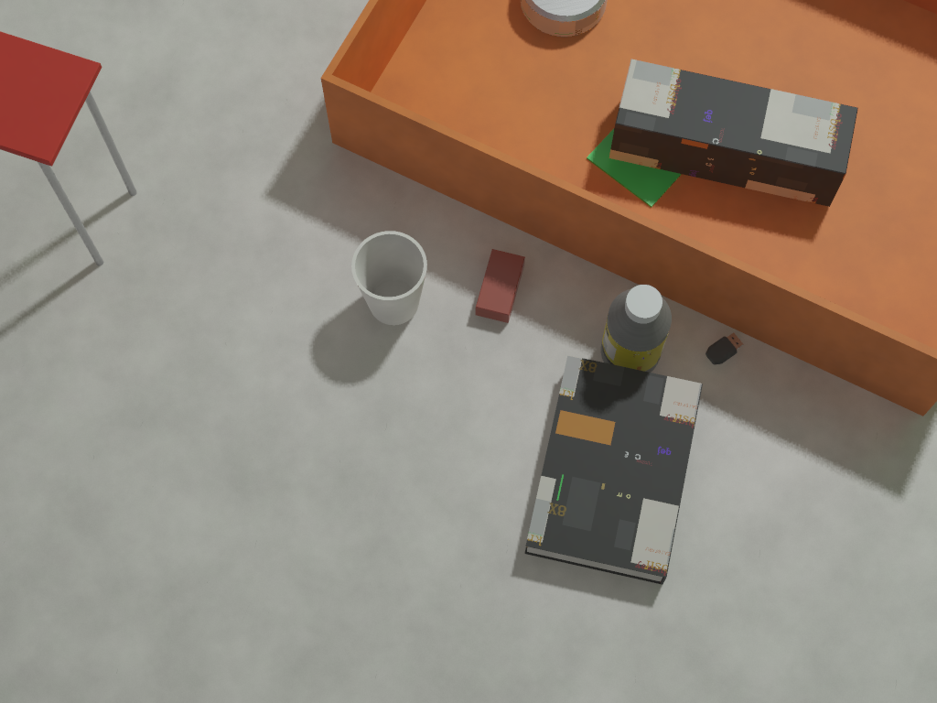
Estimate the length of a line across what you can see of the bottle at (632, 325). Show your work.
Physical span: about 5.2 cm
Edge pixels: (606, 319), (667, 333)
Span in pixels = sqrt((667 - 606)^2 + (333 - 319)^2) = 63 px
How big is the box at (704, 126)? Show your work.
Physical span: about 21.0 cm
Edge pixels: (618, 108), (848, 158)
Span in pixels = sqrt((848 - 618)^2 + (158 - 108)^2) = 235 px
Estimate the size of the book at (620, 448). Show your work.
Physical span: about 17.9 cm
Edge pixels: (594, 568), (638, 370)
Span in pixels = sqrt((638 - 594)^2 + (568 - 370)^2) = 203 px
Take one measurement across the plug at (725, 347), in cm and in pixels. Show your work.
Physical span: about 3.4 cm
Edge pixels: (709, 359), (739, 338)
Span in pixels = sqrt((739 - 709)^2 + (359 - 338)^2) = 37 px
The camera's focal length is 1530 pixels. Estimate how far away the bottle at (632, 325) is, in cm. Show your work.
Depth = focal length * physical span / span in pixels = 1530 * 5.2 / 63 = 126.3 cm
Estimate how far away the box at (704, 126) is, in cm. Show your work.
Depth = focal length * physical span / span in pixels = 1530 * 21.0 / 235 = 136.7 cm
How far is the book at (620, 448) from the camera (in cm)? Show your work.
Depth = focal length * physical span / span in pixels = 1530 * 17.9 / 203 = 134.9 cm
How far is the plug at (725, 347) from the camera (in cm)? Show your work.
Depth = focal length * physical span / span in pixels = 1530 * 3.4 / 37 = 140.6 cm
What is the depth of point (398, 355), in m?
1.380
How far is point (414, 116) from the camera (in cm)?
132.9
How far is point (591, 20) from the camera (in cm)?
147.6
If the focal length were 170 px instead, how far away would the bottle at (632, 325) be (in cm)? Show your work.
Depth = focal length * physical span / span in pixels = 170 * 5.2 / 63 = 14.0 cm
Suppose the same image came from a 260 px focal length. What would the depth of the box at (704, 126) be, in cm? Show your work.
Depth = focal length * physical span / span in pixels = 260 * 21.0 / 235 = 23.2 cm
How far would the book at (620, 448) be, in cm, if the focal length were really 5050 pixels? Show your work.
Depth = focal length * physical span / span in pixels = 5050 * 17.9 / 203 = 445.3 cm
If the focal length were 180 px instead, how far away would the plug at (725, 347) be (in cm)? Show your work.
Depth = focal length * physical span / span in pixels = 180 * 3.4 / 37 = 16.5 cm
